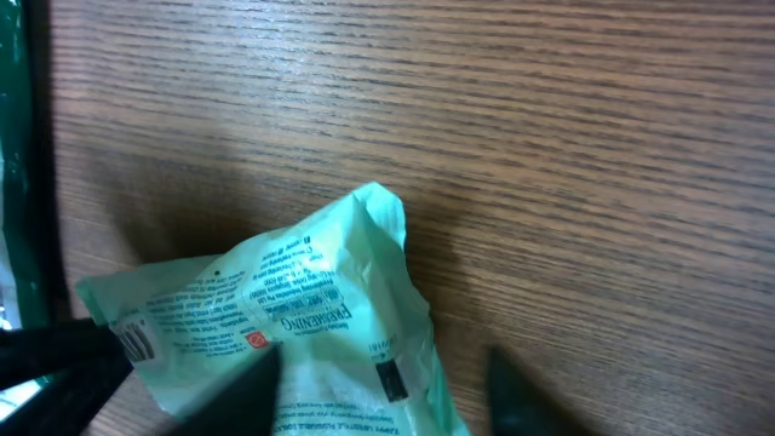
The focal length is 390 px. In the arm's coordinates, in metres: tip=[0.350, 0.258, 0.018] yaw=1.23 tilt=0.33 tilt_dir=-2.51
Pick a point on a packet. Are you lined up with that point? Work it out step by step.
Packet: pixel (308, 290)
Where the gripper would land: (382, 361)
Offset right in the image ≈ -0.014 m
Offset up in the image ≈ 0.021 m
Image right, in the arm's axes = (cos(yaw), sin(yaw)) = (cos(1.23), sin(1.23)) = (0.334, 0.942)
Image up, in the arm's axes = (-sin(yaw), cos(yaw)) = (-0.942, 0.334)
Move = offset right · image right + offset up · image up = -0.014 · (0.334, 0.942) + 0.021 · (-0.942, 0.334) = (-0.024, -0.006) m
New position = tip + move = (0.350, 0.258) + (-0.024, -0.006) = (0.326, 0.252) m
Length of the move = √((-0.024)² + (-0.006)²) = 0.025 m
Lined up (within 0.02 m)? 0.025 ≥ 0.02, so no
